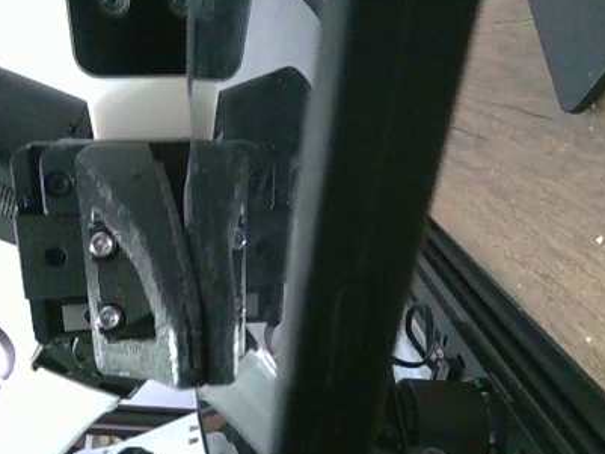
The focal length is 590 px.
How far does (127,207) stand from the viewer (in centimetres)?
13.3

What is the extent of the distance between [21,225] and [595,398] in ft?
0.975

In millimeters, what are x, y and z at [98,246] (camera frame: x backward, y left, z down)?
(-159, 56, 5)

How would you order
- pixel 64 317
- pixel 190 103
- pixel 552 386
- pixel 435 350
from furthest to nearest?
pixel 435 350 > pixel 552 386 > pixel 64 317 > pixel 190 103

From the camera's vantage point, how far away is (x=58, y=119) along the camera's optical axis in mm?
237

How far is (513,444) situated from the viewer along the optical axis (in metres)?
0.369

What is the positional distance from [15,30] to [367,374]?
59.6cm

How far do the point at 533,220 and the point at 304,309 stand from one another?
0.368 metres

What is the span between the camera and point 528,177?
41.1 cm

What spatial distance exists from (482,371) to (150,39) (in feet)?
1.141

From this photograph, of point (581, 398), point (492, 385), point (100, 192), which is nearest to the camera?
point (100, 192)

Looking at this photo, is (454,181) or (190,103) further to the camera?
(454,181)

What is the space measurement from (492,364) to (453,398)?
49mm

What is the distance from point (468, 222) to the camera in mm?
496

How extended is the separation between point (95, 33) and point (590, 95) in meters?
0.283

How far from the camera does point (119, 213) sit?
0.133 m

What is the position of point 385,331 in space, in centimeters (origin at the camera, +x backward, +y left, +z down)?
(-6.3, -0.9, 1.1)

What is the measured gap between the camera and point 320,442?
6.8cm

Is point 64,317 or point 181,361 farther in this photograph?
point 64,317

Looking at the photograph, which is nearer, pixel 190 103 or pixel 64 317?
pixel 190 103

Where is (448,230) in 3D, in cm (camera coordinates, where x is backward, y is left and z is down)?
(-53.3, -13.0, 0.3)

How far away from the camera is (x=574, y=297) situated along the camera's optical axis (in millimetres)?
346

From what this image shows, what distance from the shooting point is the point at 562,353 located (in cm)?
35.3
